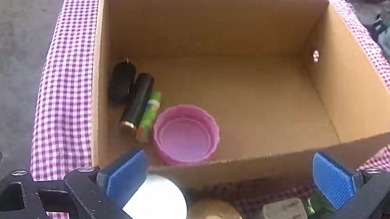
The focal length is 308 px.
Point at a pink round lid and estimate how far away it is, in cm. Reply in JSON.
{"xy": [186, 133], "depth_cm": 32.9}
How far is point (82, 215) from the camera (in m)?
0.07
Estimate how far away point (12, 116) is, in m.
0.74
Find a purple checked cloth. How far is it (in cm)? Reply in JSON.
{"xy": [66, 58], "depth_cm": 36.6}
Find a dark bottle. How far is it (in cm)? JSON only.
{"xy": [137, 102], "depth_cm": 32.9}
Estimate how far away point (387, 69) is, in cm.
51.7
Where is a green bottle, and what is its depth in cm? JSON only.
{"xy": [317, 205], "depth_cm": 29.6}
